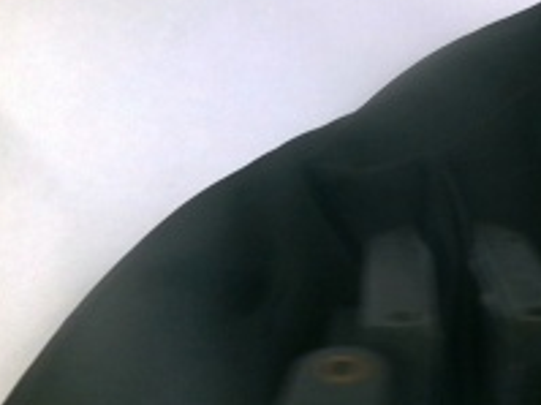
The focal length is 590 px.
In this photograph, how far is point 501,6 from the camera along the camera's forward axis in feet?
0.50

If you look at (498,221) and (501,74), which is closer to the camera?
(498,221)

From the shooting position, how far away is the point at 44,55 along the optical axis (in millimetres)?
164

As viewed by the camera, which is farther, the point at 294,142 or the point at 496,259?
the point at 294,142

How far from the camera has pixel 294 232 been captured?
10.8 cm

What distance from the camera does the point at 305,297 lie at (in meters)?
0.10

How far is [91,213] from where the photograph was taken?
137 mm

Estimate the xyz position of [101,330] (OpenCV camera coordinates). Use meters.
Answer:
(-0.026, 0.021, 0.100)

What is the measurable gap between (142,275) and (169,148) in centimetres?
4.7

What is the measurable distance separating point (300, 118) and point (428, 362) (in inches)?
3.25

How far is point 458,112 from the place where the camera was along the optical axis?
12.2cm

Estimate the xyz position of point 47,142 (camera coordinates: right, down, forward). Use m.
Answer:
(-0.050, -0.013, 0.149)

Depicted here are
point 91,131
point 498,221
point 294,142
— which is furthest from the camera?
point 91,131

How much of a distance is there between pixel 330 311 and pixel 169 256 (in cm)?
2.9

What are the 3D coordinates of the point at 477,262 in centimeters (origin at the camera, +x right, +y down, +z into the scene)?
(3.2, 0.9, 8.7)

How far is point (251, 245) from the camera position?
0.11 m

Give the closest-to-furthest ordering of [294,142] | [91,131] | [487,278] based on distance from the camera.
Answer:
1. [487,278]
2. [294,142]
3. [91,131]

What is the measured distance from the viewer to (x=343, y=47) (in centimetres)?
15.2

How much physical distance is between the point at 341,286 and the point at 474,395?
0.095 feet

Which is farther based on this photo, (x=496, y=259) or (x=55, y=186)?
(x=55, y=186)

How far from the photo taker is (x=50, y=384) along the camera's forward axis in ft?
0.32

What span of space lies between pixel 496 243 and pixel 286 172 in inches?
1.74
